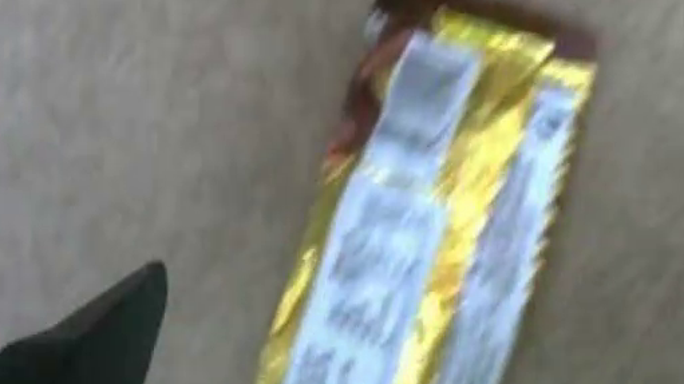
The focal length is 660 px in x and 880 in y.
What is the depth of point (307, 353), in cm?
19.3
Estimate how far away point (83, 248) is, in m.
0.228
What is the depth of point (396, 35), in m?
0.212
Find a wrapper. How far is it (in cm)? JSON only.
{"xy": [470, 86], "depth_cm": 20.7}
